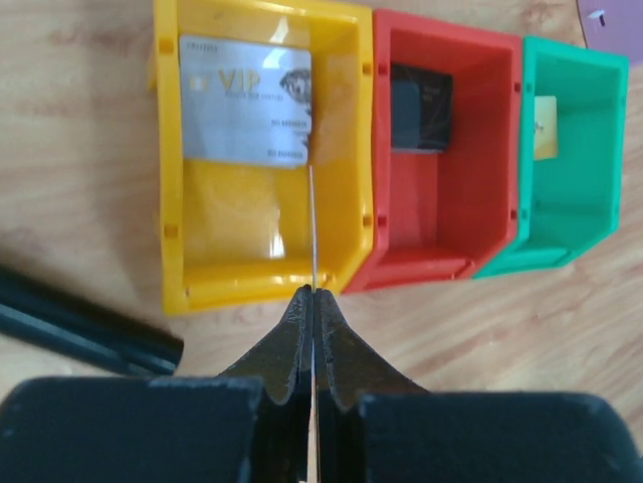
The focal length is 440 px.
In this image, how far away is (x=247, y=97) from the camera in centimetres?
27.8

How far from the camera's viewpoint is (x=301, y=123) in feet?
0.97

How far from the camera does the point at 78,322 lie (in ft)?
0.79

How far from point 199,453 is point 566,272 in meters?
0.51

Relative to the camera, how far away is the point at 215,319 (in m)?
0.31

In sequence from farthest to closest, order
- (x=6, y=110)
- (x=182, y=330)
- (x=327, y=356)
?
(x=182, y=330), (x=6, y=110), (x=327, y=356)

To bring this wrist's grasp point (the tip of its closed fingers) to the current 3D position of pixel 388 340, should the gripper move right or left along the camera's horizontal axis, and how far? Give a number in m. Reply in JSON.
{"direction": "right", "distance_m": 0.060}

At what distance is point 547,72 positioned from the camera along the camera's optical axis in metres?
0.34

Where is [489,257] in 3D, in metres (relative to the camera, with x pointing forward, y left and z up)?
(0.333, -0.129, -0.012)

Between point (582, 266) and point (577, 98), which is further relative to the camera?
point (582, 266)

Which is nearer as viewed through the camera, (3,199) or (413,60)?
(3,199)

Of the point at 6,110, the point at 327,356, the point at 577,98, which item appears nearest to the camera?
the point at 327,356

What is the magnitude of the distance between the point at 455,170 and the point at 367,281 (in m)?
0.12

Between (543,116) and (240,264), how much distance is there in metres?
0.29

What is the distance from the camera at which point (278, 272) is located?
0.938 ft

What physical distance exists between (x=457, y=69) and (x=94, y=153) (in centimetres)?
26.6

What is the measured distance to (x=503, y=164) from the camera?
312 millimetres

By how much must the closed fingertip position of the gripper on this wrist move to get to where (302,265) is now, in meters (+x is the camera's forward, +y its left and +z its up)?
(0.156, 0.011, 0.002)

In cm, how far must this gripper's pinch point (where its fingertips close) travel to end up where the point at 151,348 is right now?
15.7

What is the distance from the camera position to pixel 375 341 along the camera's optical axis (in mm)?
368

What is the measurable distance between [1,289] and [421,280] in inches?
10.55

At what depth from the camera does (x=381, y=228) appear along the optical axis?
0.27 m

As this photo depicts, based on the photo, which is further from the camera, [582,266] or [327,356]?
[582,266]

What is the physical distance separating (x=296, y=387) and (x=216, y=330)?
0.823 feet

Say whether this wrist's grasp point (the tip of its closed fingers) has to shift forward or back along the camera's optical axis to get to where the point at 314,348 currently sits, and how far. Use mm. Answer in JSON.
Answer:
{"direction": "back", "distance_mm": 56}

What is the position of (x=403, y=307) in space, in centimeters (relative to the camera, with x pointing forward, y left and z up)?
(37.7, -7.1, -5.7)

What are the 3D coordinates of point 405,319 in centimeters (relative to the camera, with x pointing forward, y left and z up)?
(37.9, -7.3, -6.8)
